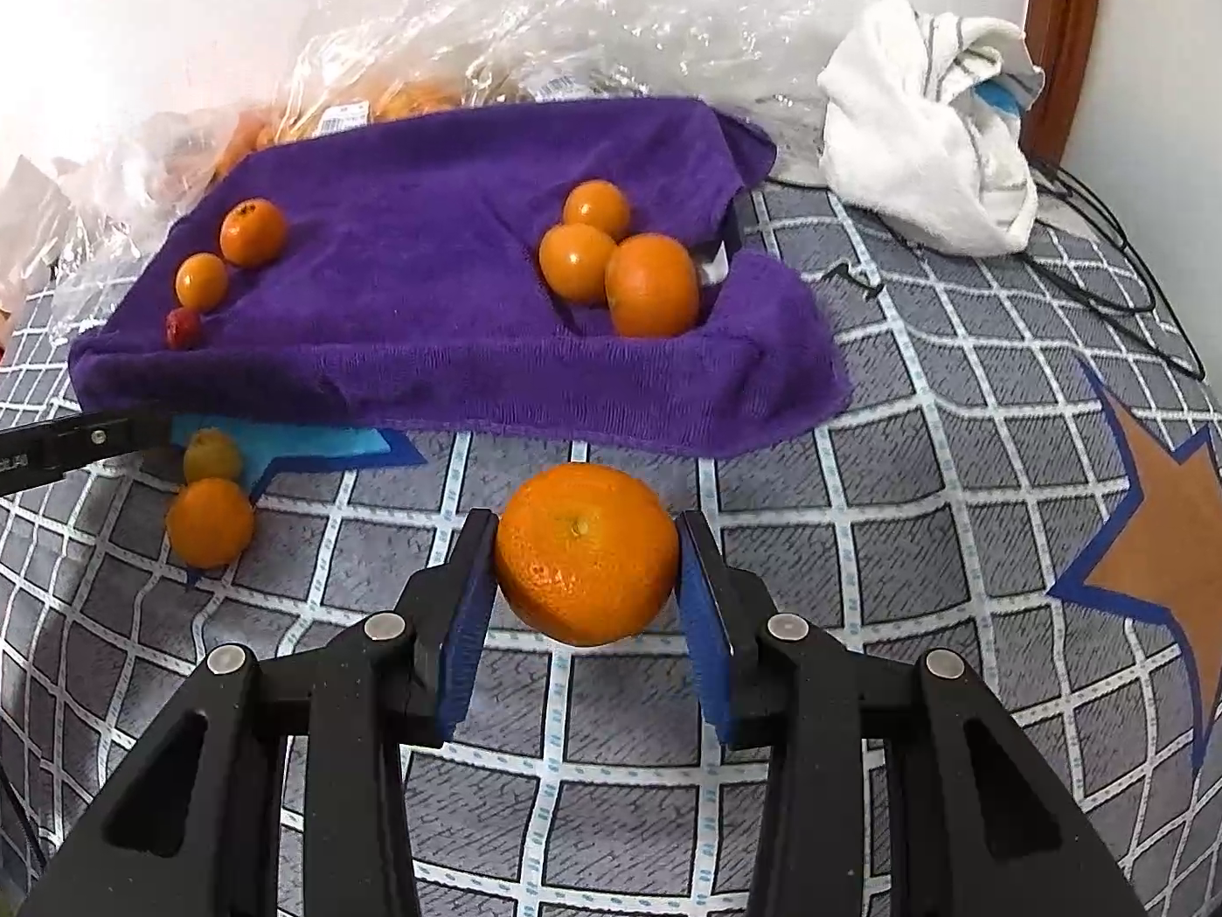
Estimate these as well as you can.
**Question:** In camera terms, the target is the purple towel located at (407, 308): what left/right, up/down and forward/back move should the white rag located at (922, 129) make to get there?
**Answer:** left: 0.241 m; down: 0.087 m; forward: 0.033 m

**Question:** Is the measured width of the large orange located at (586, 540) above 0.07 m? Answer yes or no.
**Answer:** no

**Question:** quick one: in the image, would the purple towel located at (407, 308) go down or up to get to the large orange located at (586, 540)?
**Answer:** down

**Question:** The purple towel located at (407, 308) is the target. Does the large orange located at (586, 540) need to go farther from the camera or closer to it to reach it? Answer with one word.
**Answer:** farther

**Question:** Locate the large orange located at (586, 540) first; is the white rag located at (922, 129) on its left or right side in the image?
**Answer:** right

